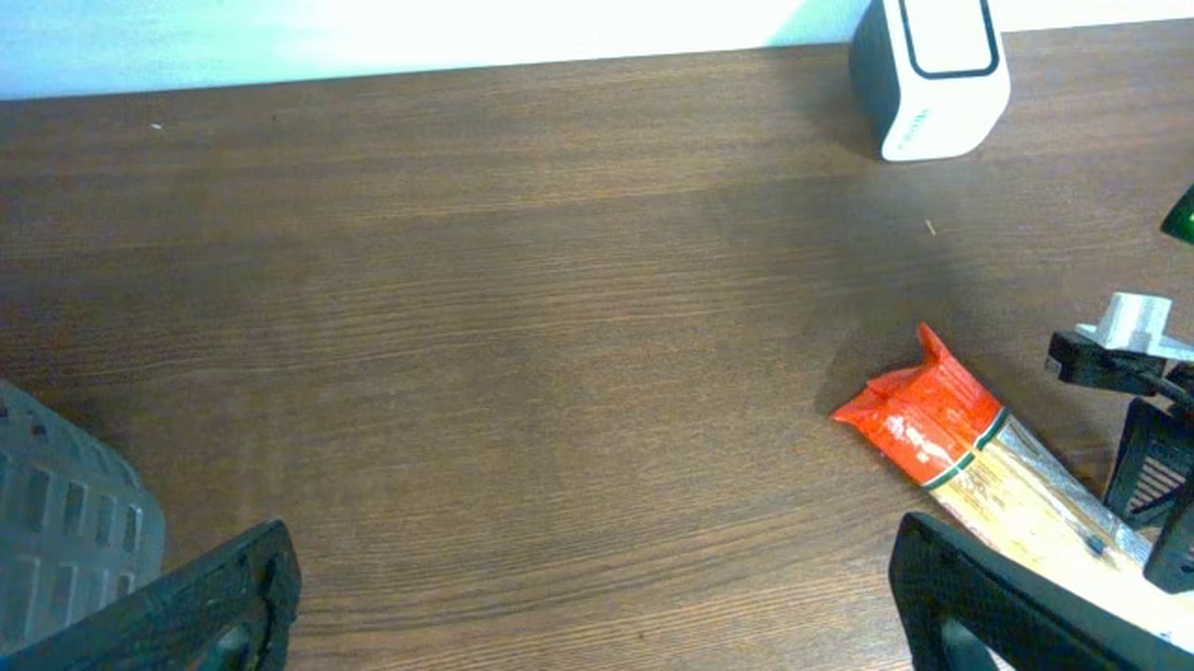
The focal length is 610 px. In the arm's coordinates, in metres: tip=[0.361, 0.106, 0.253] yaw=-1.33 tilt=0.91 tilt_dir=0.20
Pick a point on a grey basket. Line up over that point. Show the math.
Grey basket: pixel (81, 513)
Going straight down, the gripper lands at: (573, 610)
Gap right in the image ≈ -0.214 m
Gap up in the image ≈ 0.033 m
Image right, in the arm's axes = (cos(yaw), sin(yaw)) = (cos(-1.33), sin(-1.33)) = (0.238, -0.971)
Image up, in the arm's axes = (-sin(yaw), cos(yaw)) = (0.971, 0.238)
Move = gap right × image right + gap up × image up = -0.214 × (0.238, -0.971) + 0.033 × (0.971, 0.238) = (-0.019, 0.216) m
New position = tip + move = (0.361, 0.106) + (-0.019, 0.216) = (0.342, 0.322) m
Length of the move = √((-0.019)² + 0.216²) = 0.217 m
Lined up before the move (within 0.02 m)? 0.217 ≥ 0.02, so no
